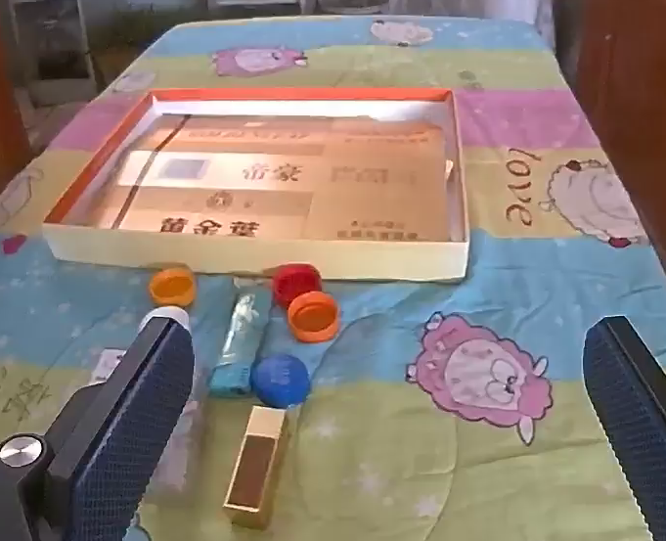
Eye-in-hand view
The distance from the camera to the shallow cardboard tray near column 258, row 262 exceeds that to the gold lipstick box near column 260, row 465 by 119 millimetres.
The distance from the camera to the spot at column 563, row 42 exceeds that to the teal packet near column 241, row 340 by 1305 millimetres.
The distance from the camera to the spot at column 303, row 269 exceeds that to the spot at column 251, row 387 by 61 millimetres.
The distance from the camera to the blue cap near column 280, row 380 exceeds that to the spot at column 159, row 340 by 210 millimetres.
